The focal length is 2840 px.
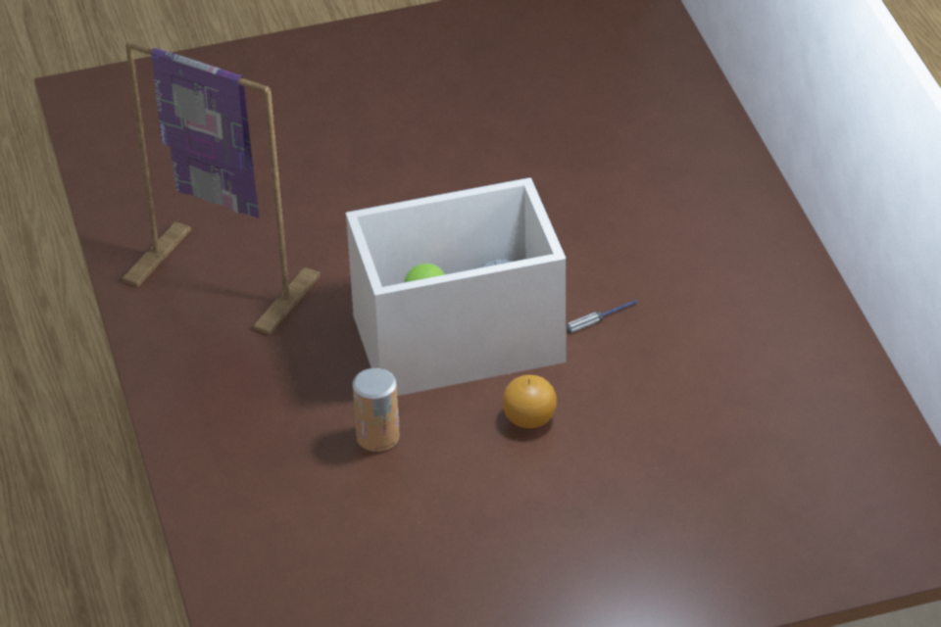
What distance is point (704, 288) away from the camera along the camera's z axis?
4.630m

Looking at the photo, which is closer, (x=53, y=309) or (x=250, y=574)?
(x=250, y=574)

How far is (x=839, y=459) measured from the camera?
14.224 feet

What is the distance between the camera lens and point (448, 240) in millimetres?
4529

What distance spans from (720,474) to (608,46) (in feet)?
3.556

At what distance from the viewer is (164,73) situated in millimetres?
4415

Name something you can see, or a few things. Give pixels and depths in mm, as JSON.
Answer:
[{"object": "can", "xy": [375, 409], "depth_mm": 4308}]

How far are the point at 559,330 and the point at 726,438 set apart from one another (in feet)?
1.036

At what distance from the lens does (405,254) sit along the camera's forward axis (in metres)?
4.525

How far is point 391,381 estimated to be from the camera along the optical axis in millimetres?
4312

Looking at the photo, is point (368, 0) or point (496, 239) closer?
point (496, 239)

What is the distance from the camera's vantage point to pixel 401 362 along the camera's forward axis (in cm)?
441.9

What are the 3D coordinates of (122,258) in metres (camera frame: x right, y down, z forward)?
(-0.579, -0.092, 4.723)

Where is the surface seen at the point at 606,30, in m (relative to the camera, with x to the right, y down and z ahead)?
(0.246, -0.512, 5.148)

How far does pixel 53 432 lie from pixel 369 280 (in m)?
1.441

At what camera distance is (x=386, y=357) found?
4403 mm

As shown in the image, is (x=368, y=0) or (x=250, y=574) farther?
(x=368, y=0)

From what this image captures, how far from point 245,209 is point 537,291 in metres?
0.508
